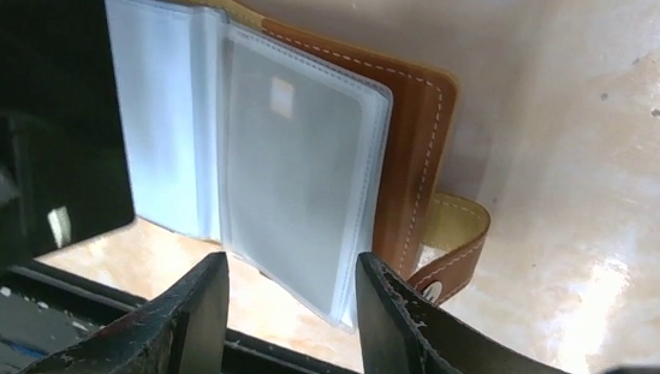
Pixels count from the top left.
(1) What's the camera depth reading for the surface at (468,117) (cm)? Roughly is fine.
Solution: 15
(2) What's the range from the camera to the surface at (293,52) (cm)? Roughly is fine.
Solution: 14
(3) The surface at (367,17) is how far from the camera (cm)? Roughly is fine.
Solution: 14
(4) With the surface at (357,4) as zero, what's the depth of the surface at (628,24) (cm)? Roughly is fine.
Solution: -2
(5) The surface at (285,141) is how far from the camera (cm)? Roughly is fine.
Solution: 16
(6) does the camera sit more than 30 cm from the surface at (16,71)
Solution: Nope
